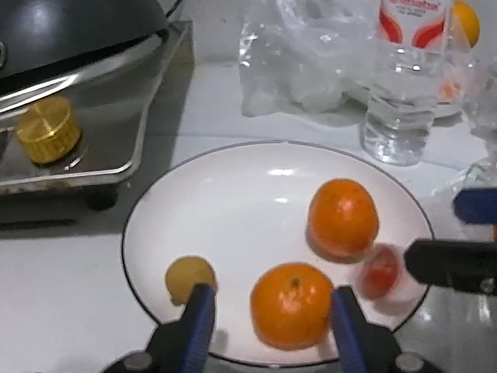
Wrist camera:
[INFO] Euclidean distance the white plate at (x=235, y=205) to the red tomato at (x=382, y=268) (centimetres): 11.6
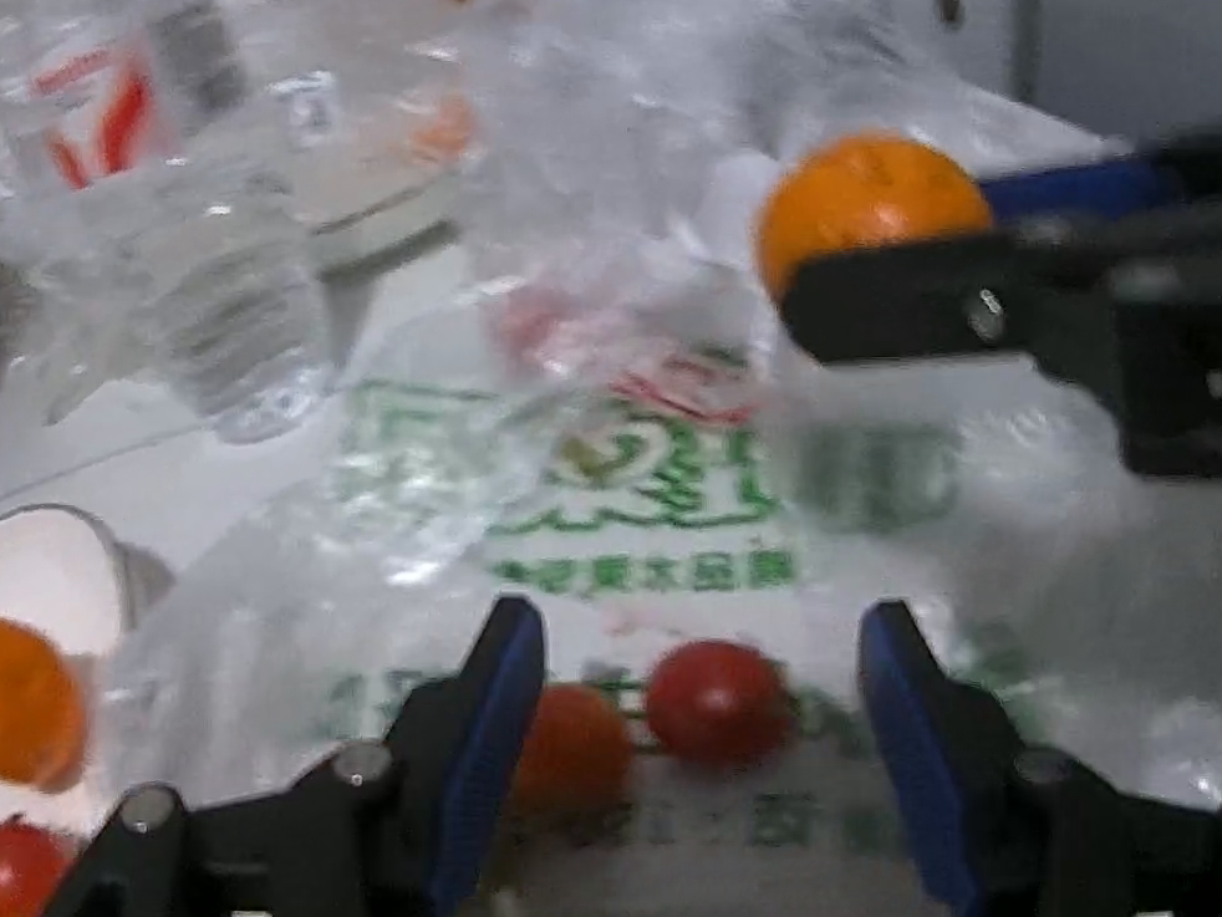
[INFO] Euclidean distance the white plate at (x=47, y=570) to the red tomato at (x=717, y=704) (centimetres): 21.6
